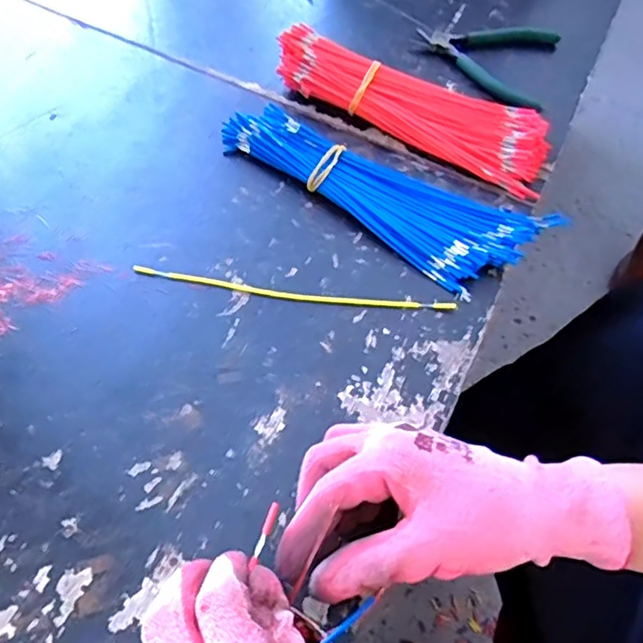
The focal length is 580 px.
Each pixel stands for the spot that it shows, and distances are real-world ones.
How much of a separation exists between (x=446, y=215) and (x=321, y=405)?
0.602 feet

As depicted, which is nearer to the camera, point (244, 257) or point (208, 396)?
point (208, 396)

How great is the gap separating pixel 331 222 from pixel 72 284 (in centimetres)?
19.7

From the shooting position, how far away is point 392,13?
2.040ft

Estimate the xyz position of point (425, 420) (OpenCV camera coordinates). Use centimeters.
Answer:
(6.4, 6.1, 36.8)

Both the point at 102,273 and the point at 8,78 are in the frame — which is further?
the point at 8,78

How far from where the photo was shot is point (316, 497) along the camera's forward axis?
28.3 centimetres

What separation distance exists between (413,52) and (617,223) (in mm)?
857

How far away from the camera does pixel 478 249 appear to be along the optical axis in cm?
43.0

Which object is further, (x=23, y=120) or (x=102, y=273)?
(x=23, y=120)

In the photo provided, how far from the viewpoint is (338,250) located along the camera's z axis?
17.31 inches

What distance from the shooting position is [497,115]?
0.49m

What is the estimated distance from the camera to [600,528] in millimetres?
266

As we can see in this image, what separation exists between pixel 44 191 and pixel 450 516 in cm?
38.1

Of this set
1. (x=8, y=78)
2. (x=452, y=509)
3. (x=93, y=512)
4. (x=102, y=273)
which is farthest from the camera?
(x=8, y=78)

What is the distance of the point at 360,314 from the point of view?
409 millimetres

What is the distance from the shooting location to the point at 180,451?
1.142 feet

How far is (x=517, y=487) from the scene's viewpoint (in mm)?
269

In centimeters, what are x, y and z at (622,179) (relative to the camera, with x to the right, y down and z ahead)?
(69.4, -32.8, 135.6)

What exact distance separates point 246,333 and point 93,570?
0.17 metres

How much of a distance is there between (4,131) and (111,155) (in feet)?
0.33

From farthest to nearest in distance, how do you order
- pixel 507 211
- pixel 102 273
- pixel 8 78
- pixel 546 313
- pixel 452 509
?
pixel 546 313 > pixel 8 78 > pixel 507 211 > pixel 102 273 > pixel 452 509

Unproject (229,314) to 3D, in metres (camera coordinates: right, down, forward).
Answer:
(-0.064, -0.005, 0.402)
